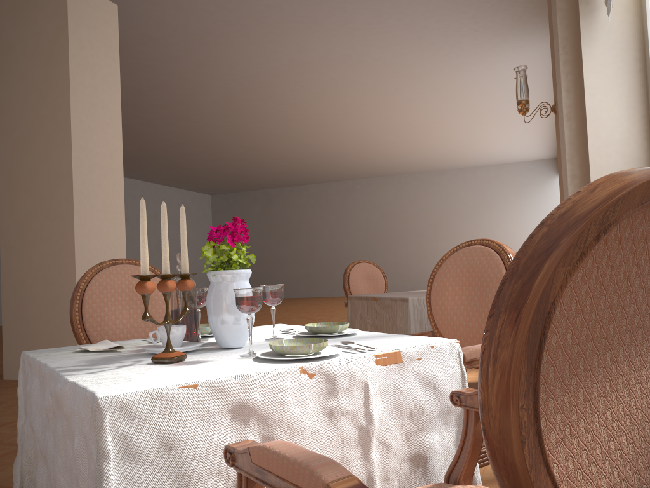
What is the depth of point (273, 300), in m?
1.360
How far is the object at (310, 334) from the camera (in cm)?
146.6
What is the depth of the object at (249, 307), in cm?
113.1
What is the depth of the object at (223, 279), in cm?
128.9
